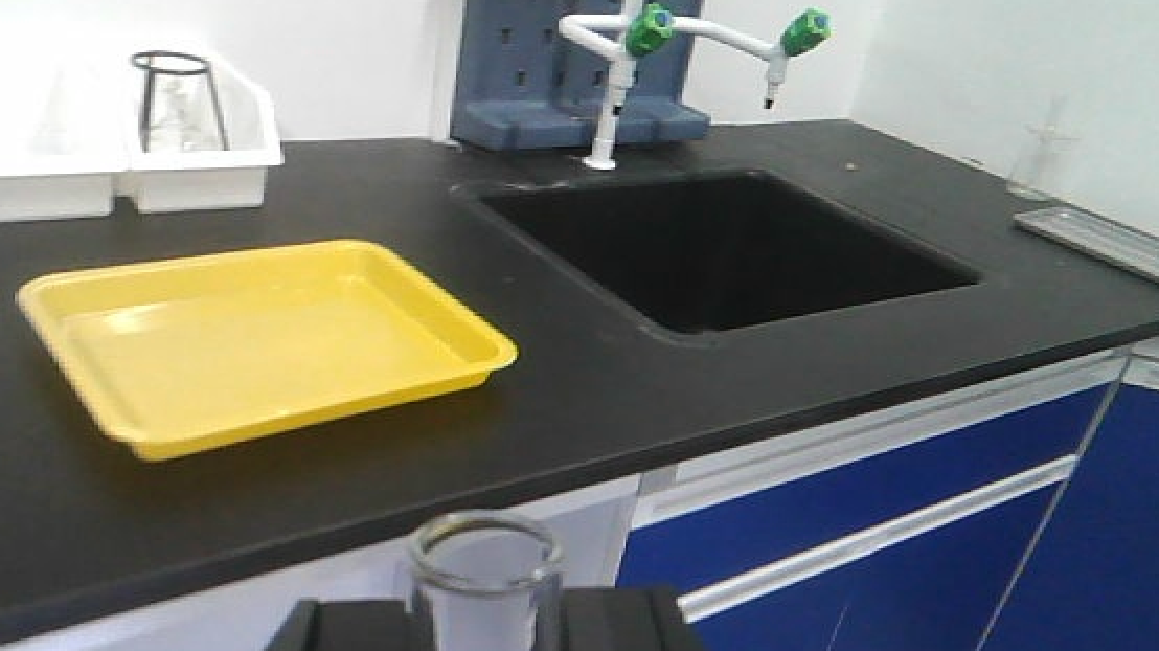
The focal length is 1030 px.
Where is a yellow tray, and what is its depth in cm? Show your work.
Location: (216, 350)
Edge pixels: (64, 372), (479, 320)
Span in the image = √((479 − 64)² + (372 − 320)²) = 418 px
True span ≈ 33.6 cm
Depth = focal length × true span / span in the image = 1030 × 33.6 / 418 = 82.8 cm
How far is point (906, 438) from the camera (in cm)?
108.7
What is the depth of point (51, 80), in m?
1.15
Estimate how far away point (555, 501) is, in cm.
80.0
